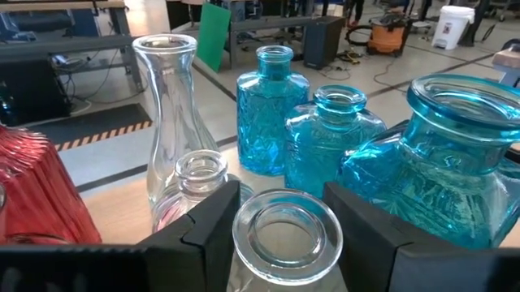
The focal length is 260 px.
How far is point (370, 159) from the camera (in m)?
0.121
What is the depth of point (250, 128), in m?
0.225
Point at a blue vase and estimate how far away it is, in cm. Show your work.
Position in the image: (271, 88)
Opposite edges: (273, 45), (273, 174)
Span in the image = 174 - 45 = 129 px
Real span: about 11.2 cm
Depth = focal length * real span / span in the image = 260 * 11.2 / 129 = 22.6 cm
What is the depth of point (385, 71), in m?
3.542
